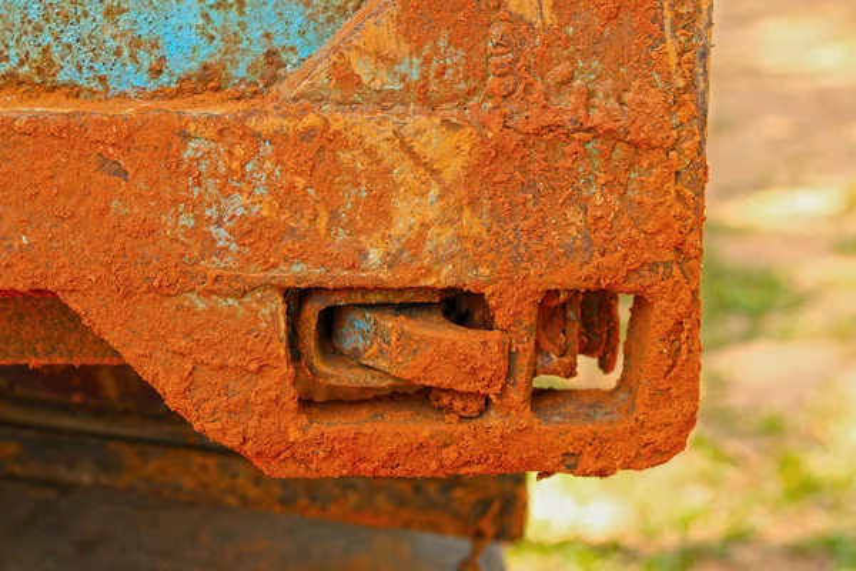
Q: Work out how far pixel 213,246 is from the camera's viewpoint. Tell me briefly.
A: Seen from the camera, pixel 213,246 lies at a depth of 43.4 inches.
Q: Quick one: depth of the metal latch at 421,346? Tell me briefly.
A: The metal latch at 421,346 has a depth from the camera of 44.3 inches.
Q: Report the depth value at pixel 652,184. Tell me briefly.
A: Along the camera's viewing axis, pixel 652,184 is 43.7 inches out.
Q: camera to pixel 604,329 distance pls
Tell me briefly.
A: Pixel 604,329 sits 48.0 inches from the camera.
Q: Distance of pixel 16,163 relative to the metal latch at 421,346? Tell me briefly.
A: The straight-line distance between the metal latch at 421,346 and pixel 16,163 is 11.3 inches.
